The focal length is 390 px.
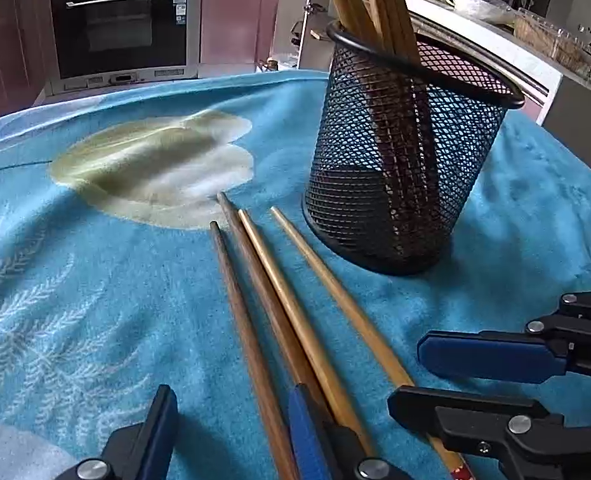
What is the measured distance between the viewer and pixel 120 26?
1.828 metres

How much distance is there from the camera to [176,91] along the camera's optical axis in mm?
278

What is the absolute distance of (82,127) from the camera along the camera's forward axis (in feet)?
0.760

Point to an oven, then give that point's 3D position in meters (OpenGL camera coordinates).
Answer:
(123, 20), at (-0.893, 1.287, -1.808)

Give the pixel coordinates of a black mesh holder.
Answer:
[405, 153]

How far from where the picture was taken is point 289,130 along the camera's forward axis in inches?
10.59

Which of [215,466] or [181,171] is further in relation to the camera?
[181,171]

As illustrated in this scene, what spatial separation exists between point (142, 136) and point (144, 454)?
208 mm

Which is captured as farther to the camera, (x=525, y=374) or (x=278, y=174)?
(x=278, y=174)

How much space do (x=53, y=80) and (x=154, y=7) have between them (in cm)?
73.3

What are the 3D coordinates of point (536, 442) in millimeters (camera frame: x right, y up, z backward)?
(68, -50, -81)

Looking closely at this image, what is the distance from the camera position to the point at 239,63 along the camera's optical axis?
2.235 metres

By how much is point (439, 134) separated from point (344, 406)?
10.5 centimetres

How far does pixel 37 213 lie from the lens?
0.167 metres

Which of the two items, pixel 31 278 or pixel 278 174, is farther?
pixel 278 174

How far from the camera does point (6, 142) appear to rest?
20.8 centimetres

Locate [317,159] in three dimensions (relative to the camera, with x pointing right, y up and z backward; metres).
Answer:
(0.011, 0.039, -0.188)

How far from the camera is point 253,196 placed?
208mm

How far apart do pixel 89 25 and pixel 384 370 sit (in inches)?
92.71
